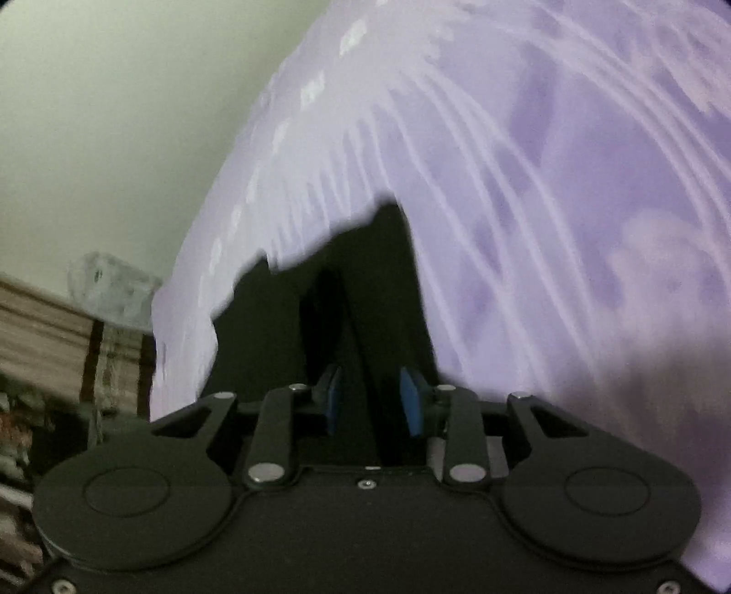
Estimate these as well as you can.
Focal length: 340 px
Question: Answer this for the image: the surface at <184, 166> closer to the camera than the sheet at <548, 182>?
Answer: No.

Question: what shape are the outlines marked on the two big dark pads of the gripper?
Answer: They're oval.

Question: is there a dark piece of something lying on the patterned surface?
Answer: Yes, a dark piece is lying on it, just beyond the gripper.

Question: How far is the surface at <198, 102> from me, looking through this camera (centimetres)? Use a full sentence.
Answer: In this image, the depth of the surface at <198, 102> is roughly 107.9 cm.

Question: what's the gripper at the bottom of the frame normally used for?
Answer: It's used to grasp and hold objects.

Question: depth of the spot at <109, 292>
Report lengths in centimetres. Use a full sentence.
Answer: The z-distance from the camera to the spot at <109, 292> is 141.5 cm.

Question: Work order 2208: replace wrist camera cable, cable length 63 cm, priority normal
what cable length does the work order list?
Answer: The work order lists a cable length of 63 cm.

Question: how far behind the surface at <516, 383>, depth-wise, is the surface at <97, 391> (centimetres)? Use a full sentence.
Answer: Compared with the surface at <516, 383>, the surface at <97, 391> is farther from the lens by 108.3 cm.

